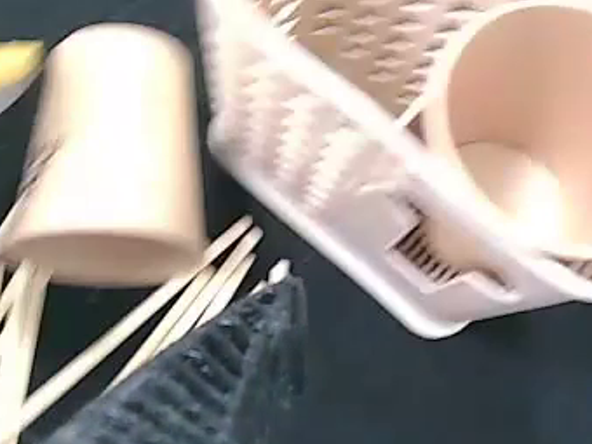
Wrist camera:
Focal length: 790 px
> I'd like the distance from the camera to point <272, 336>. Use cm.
That's 11.6 cm.
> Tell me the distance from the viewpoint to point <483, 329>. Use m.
Roughly 0.343 m from the viewpoint.
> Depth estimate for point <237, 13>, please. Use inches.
8.3 in, roughly.
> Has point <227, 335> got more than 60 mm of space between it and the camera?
yes
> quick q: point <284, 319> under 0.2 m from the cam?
yes
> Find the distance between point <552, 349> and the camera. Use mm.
Estimated at 344 mm.
